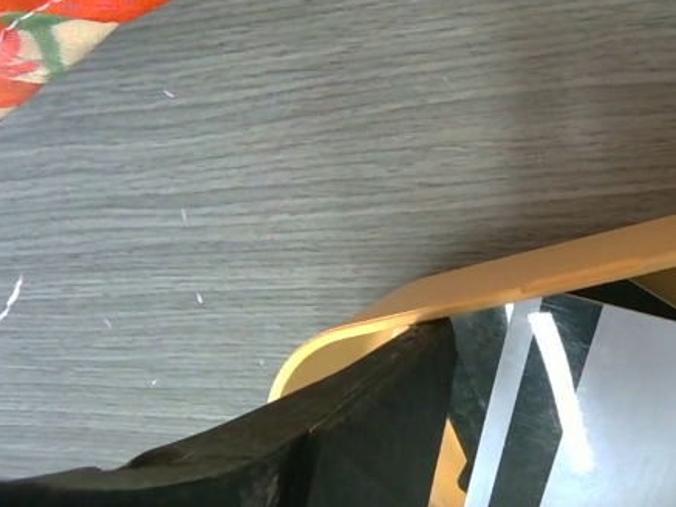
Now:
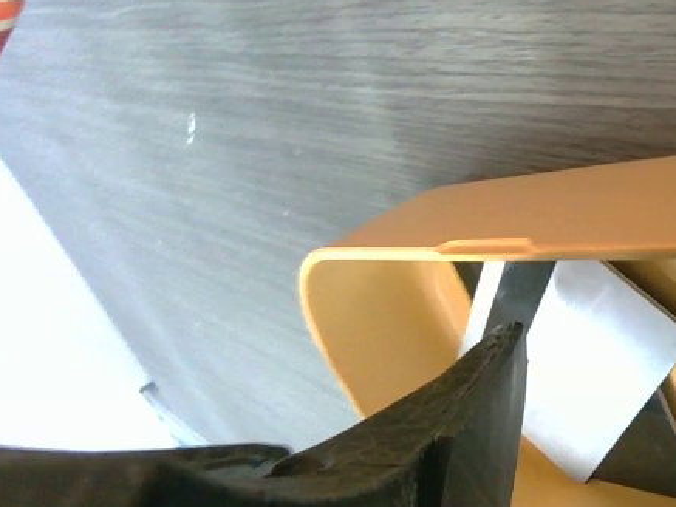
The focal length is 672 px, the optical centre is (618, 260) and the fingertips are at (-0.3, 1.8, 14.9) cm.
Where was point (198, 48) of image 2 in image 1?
[70, 197]
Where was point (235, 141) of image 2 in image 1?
[92, 303]
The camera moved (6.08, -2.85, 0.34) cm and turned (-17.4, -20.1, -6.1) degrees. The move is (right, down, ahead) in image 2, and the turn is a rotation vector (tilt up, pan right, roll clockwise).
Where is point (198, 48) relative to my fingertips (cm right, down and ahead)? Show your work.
Match in image 1: (70, 197)
Lens distortion: small
With the camera's turn undone = (70, 197) rotated by (17.4, 20.1, 6.1) degrees = (378, -32)
Disparity in x = 378 - 198 = 180 px
Pixels from centre = 378 - 618 = -240 px
Depth = (focal length * move right - pixels from centre * move ahead) / disparity = (672 * 6.08 - (-240) * 0.34) / 180 = (4085.76 - (-81.6)) / 180 = 4167.36 / 180 = 23.2 cm
Right of the camera ≈ -14.7 cm
Down from the camera ≈ -7.4 cm
From the fingertips = (right, down, depth) - fingertips = (-14.7, -7.4, 23.2) - (-0.3, 1.8, 14.9) = (-14.4, -9.2, 8.3) cm
Between the fingers? no
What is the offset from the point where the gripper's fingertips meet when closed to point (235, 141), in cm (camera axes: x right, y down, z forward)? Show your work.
Match in image 1: (92, 303)
Lens distortion: small
With the camera's turn undone = (92, 303) rotated by (17.4, 20.1, 6.1) degrees = (399, 67)
Disparity in x = 399 - 235 = 164 px
Pixels from centre = 399 - 618 = -219 px
Depth = (focal length * move right - pixels from centre * move ahead) / disparity = (672 * 6.08 - (-219) * 0.34) / 164 = (4085.76 - (-74.46)) / 164 = 4160.22 / 164 = 25.4 cm
Right of the camera ≈ -14.6 cm
Down from the camera ≈ -4.6 cm
From the fingertips = (right, down, depth) - fingertips = (-14.6, -4.6, 25.4) - (-0.3, 1.8, 14.9) = (-14.3, -6.4, 10.5) cm
Between the fingers? no
